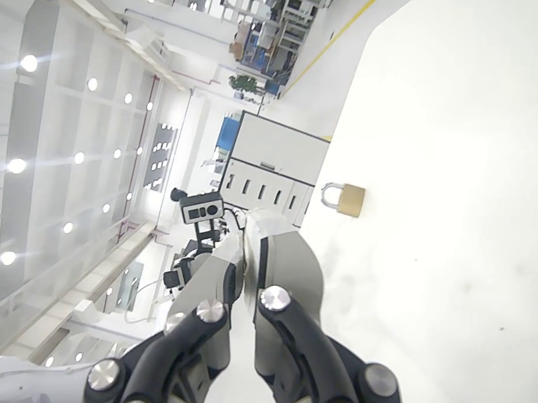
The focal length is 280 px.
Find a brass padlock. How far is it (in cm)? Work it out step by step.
Pixel: (351, 196)
Edges: (338, 212), (345, 183)
Size in pixels = sqrt((345 - 338)^2 + (212 - 183)^2) = 30 px
Real size ≈ 4.3 cm
Depth = focal length * real size / size in pixels = 280 * 4.3 / 30 = 40.1 cm
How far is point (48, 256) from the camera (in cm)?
494.7
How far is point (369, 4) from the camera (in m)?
2.967
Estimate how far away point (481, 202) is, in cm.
21.8
